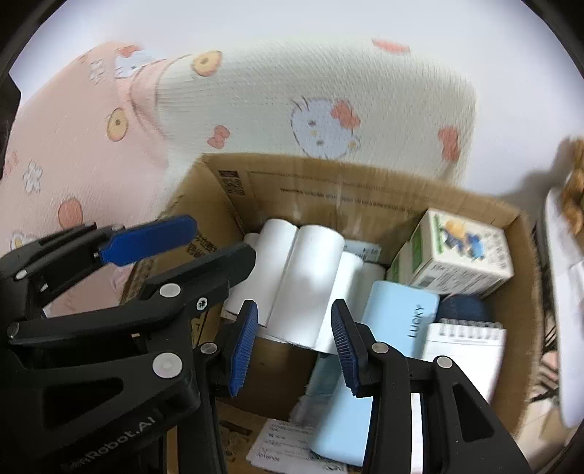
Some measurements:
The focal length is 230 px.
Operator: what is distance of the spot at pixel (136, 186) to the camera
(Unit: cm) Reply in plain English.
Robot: The spot at pixel (136, 186) lies at roughly 36.3 cm from the camera.
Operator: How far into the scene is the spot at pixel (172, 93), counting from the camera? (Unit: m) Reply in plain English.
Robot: The spot at pixel (172, 93) appears at a camera distance of 0.243 m.
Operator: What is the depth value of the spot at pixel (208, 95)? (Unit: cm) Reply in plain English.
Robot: In camera coordinates, the spot at pixel (208, 95) has a depth of 24.2 cm.
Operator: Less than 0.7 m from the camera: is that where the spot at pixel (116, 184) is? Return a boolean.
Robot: true
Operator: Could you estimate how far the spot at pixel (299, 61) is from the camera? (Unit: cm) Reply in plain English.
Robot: The camera sees the spot at pixel (299, 61) at a depth of 19.8 cm.
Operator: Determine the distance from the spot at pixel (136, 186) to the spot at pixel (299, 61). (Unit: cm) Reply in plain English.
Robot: The Euclidean distance from the spot at pixel (136, 186) to the spot at pixel (299, 61) measures 37.8 cm.
